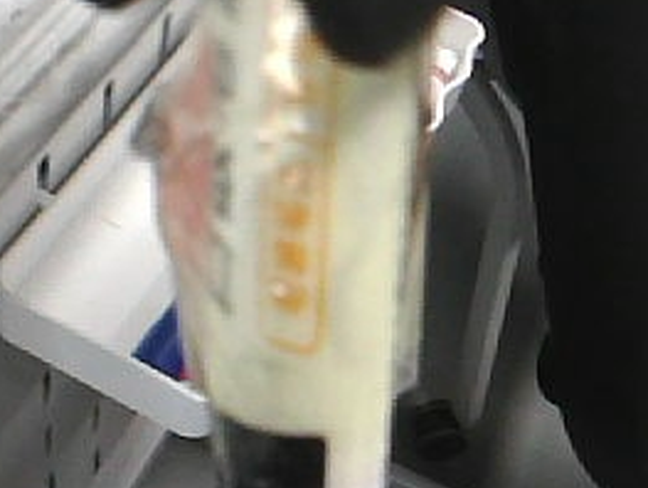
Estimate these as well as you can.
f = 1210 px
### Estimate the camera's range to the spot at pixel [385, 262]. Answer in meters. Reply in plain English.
In camera coordinates, the spot at pixel [385, 262] has a depth of 0.078 meters.

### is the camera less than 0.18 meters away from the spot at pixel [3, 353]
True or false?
false

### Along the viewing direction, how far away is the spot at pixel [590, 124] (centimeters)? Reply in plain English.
In camera coordinates, the spot at pixel [590, 124] has a depth of 78.7 centimeters.

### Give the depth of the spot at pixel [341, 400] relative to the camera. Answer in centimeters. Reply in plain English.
Looking through the camera, the spot at pixel [341, 400] is about 8.1 centimeters away.

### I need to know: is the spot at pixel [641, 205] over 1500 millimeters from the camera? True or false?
false

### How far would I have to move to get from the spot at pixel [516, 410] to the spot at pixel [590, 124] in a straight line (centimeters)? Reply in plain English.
Taking depth into account, the spot at pixel [516, 410] and the spot at pixel [590, 124] are 45.1 centimeters apart.

